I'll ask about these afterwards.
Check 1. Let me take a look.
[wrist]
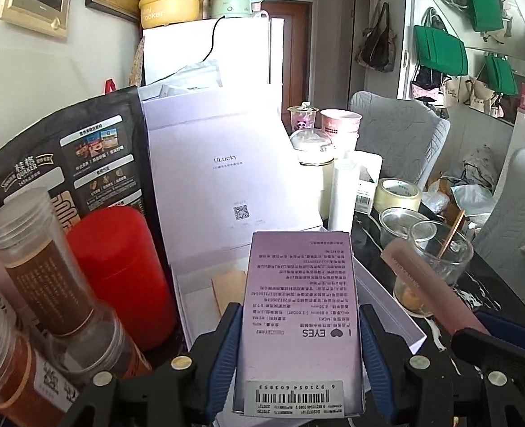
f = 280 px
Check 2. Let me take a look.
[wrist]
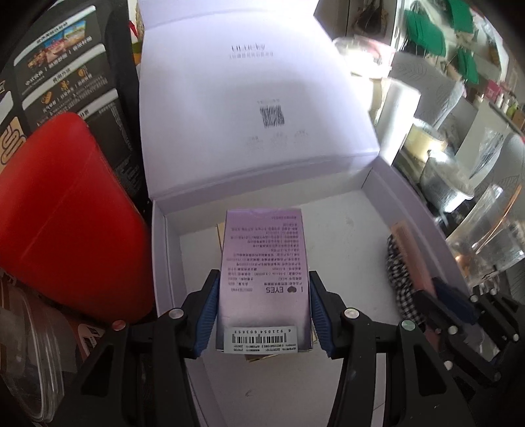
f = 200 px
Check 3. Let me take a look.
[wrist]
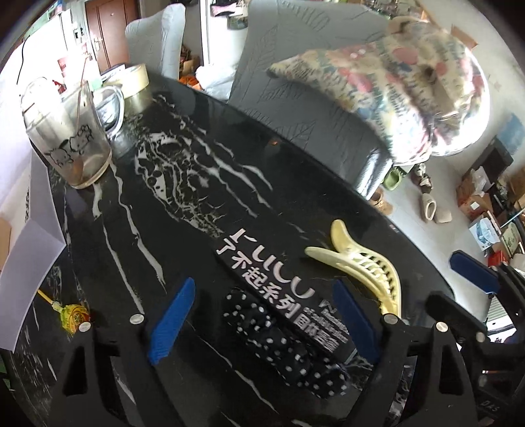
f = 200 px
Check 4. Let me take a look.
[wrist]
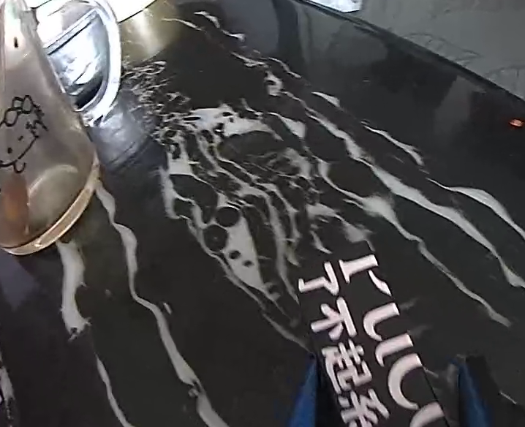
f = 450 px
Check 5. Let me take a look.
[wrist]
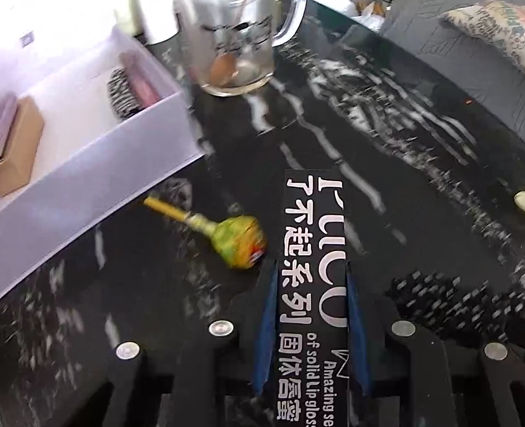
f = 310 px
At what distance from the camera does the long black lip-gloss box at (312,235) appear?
12.0 centimeters
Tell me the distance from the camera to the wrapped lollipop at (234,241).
16.0 centimeters
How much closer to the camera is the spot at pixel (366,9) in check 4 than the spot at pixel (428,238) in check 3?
58.4 centimeters
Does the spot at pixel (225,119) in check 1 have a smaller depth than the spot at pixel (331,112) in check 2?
no
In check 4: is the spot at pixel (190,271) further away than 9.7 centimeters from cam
yes
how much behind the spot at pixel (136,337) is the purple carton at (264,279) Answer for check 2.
4.7 centimeters
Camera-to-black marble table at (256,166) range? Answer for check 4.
19.5 centimeters
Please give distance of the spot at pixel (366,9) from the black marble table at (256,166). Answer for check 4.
33.0 centimeters
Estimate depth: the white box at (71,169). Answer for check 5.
16.4 centimeters
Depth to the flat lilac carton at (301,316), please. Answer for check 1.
10.8 centimeters
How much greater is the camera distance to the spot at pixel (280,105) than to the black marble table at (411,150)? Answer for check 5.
3.9 centimeters
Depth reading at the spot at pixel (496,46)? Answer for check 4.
31.9 centimeters
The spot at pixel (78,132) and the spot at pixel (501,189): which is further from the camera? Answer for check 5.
the spot at pixel (78,132)
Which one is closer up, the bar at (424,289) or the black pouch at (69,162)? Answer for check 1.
the bar
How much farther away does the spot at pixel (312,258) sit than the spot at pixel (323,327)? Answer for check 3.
4.2 centimeters
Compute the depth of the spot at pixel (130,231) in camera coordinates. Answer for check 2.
10.9 centimeters
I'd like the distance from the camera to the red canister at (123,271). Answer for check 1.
23.2 centimeters
